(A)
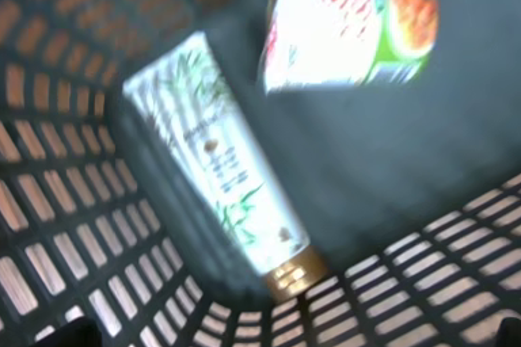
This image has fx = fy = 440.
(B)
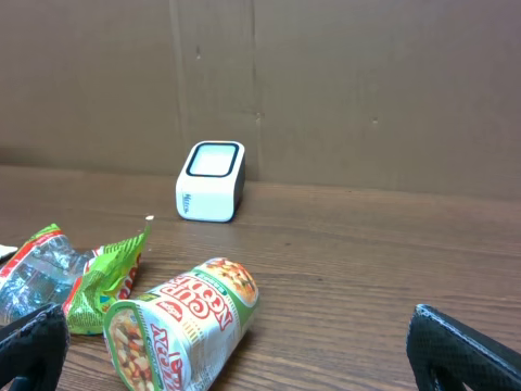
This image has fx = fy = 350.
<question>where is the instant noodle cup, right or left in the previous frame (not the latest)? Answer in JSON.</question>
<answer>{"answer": "right"}</answer>
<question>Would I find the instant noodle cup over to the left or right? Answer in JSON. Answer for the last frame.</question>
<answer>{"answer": "left"}</answer>
